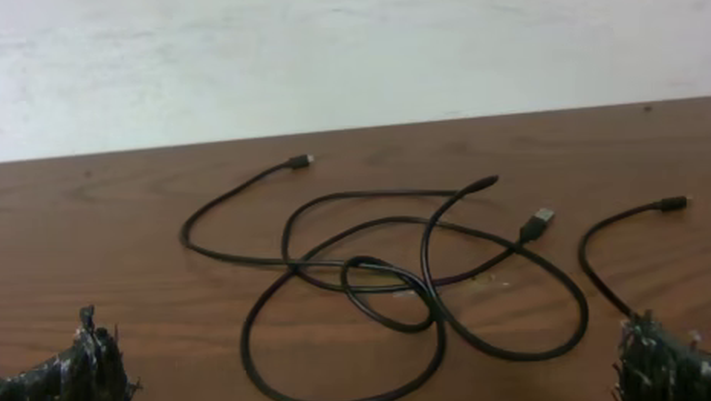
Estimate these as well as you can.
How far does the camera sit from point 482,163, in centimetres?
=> Point 482,163 sits about 50.1 cm away.
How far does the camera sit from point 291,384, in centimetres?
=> Point 291,384 sits about 29.5 cm away.
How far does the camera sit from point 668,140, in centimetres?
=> Point 668,140 sits about 49.6 cm away.
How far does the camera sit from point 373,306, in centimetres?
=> Point 373,306 sits about 34.2 cm away.
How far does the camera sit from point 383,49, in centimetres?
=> Point 383,49 sits about 57.3 cm away.
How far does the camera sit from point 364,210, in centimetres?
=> Point 364,210 sits about 44.9 cm away.
